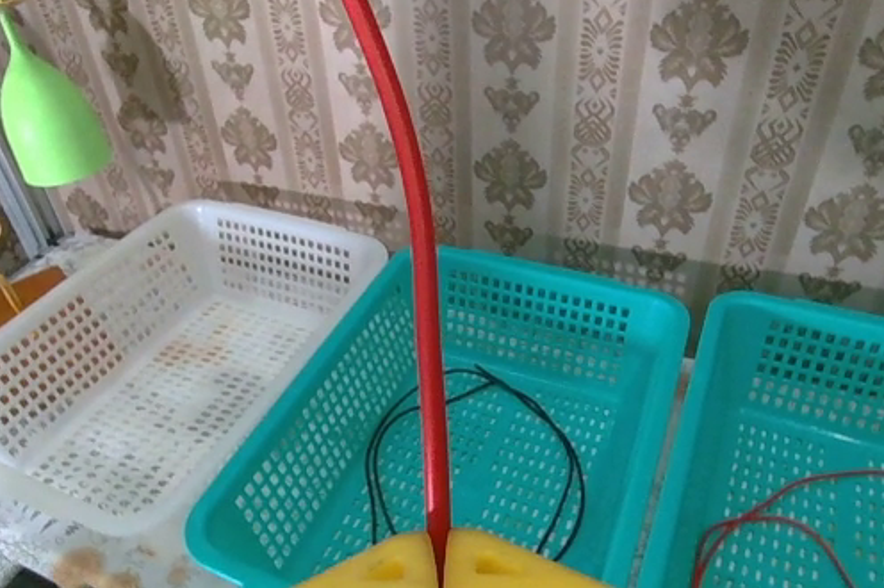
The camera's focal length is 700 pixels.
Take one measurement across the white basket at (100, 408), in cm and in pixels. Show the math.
Actual size ~ 35.2 cm
Edge pixels: (2, 491), (328, 224)
Size in the image = sqrt((328 - 2)**2 + (491 - 224)**2) = 421 px
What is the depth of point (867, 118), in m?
0.500
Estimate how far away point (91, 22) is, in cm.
70.9
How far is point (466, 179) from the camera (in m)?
0.660
